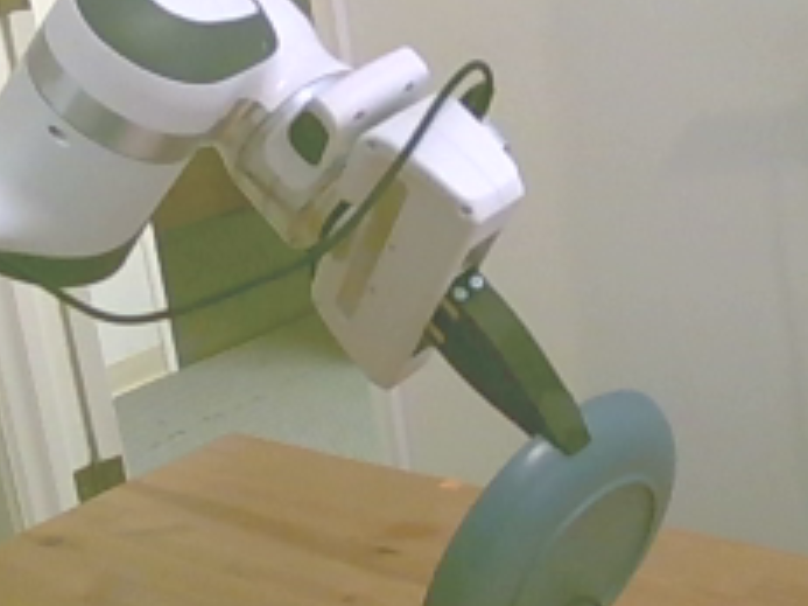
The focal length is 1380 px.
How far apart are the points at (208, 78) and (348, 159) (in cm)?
7.6
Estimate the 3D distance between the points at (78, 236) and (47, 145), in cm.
5.2
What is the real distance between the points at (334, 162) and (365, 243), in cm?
5.9
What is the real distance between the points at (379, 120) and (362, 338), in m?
0.164
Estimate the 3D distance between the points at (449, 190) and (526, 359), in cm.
10.8
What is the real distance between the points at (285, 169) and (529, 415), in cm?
17.2
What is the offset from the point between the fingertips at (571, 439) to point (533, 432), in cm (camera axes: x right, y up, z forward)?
-1.9, 0.3, 0.3
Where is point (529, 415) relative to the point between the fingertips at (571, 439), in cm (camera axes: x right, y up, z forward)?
-2.1, 1.3, -0.3
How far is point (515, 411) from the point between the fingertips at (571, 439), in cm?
3.1
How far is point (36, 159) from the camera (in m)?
0.654
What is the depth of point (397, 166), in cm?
64.7
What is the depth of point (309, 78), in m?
0.701
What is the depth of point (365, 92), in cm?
65.0
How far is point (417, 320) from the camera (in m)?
0.713
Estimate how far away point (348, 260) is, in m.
0.738
